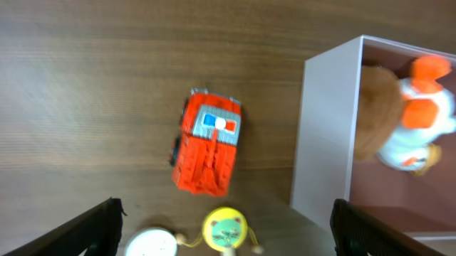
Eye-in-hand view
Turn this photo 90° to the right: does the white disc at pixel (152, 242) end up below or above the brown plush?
above
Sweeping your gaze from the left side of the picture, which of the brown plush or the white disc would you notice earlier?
the white disc
